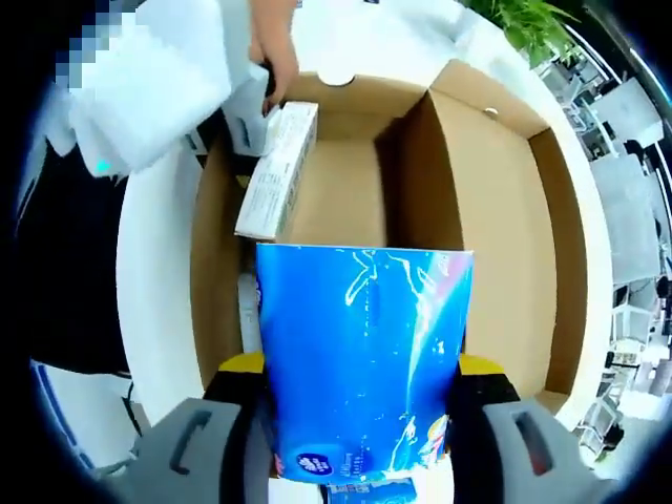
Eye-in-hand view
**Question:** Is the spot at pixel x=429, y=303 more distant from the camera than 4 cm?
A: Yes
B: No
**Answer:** A: Yes

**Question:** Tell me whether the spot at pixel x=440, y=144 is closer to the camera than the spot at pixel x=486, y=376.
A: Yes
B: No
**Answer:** B: No

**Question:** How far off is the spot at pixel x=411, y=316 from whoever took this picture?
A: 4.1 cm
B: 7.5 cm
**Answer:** B: 7.5 cm

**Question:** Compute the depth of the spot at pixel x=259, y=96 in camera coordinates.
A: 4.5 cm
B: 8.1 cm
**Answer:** B: 8.1 cm

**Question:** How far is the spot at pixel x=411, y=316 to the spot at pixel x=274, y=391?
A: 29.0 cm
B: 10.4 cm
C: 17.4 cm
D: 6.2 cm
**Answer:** D: 6.2 cm

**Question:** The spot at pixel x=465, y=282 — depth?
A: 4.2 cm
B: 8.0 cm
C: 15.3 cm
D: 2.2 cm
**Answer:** B: 8.0 cm

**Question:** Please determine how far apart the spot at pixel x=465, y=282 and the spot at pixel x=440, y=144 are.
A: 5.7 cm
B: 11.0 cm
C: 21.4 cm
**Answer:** B: 11.0 cm

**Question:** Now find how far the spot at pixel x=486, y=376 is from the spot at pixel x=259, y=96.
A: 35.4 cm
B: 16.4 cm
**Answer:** B: 16.4 cm

